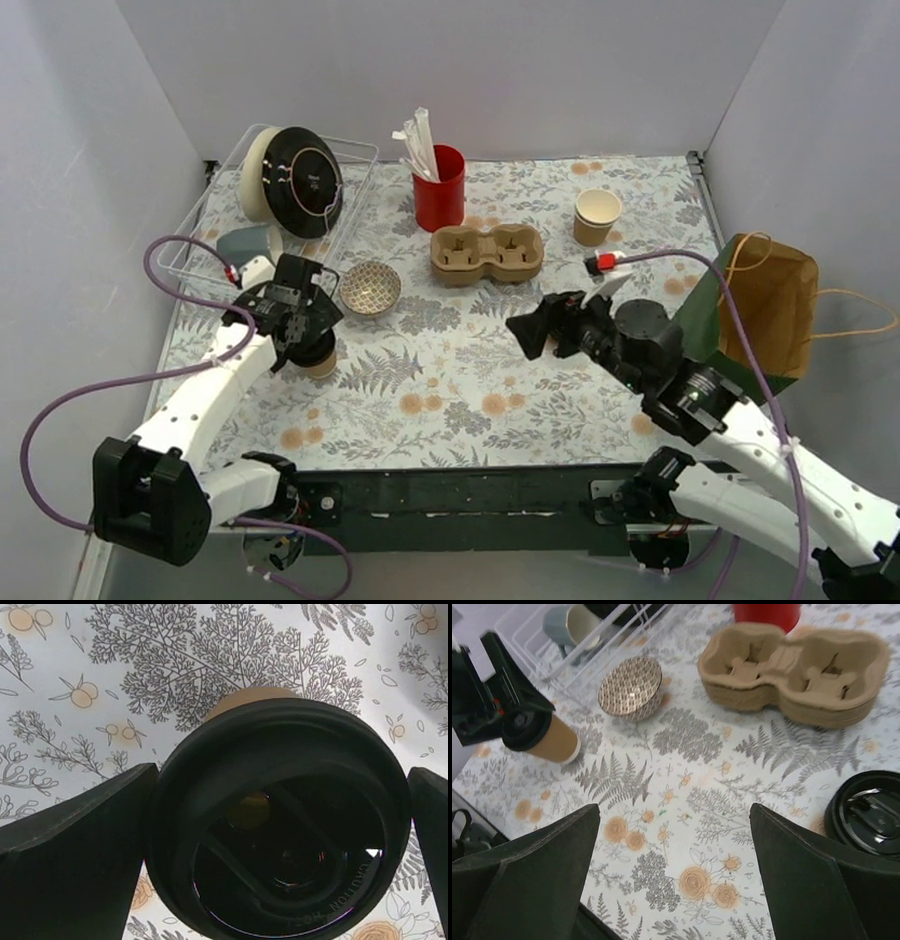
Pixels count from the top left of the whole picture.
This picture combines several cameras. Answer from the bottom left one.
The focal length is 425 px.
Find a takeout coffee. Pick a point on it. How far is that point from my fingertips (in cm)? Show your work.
Where the fingertips would meet: at (282, 776), depth: about 14.9 cm
Takeout coffee: at (279, 835), depth: about 13.9 cm
Ahead = object depth - fingertip depth = 13.9 - 14.9 = -1.0 cm
Right of the fingertips: about -0.1 cm
Down from the fingertips: about 1.8 cm
Distance = sqrt(ahead^2 + right^2 + down^2) = sqrt((-1.0)^2 + (-0.1)^2 + 1.8^2) = 2.1 cm
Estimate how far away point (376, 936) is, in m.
0.300
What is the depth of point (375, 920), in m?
0.295
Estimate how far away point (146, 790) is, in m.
0.137
